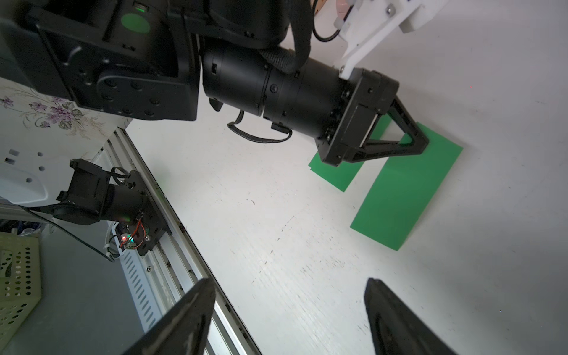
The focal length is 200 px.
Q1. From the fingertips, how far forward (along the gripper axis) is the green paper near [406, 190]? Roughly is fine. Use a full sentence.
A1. Ignoring sideways offset, the green paper near [406, 190] is ahead of the fingertips along the gripper's pointing direction by 12 cm.

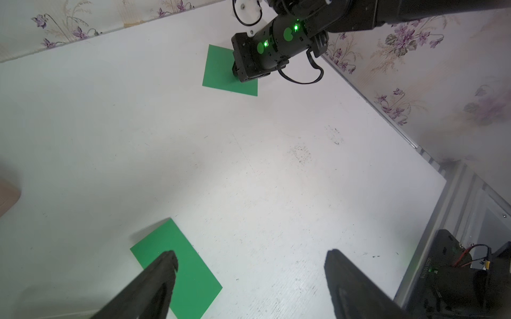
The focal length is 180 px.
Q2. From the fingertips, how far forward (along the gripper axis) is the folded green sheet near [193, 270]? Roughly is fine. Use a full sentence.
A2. Ignoring sideways offset, the folded green sheet near [193, 270] is ahead of the fingertips along the gripper's pointing direction by 9 cm.

